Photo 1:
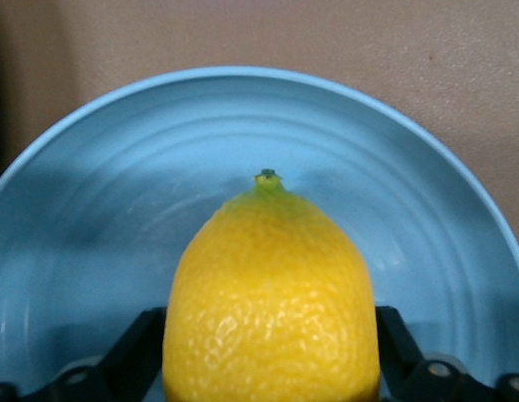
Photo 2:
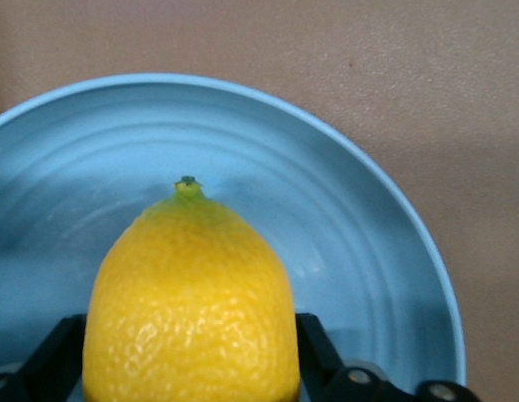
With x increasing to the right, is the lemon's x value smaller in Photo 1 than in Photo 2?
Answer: no
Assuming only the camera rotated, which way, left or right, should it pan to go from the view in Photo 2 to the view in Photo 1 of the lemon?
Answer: left
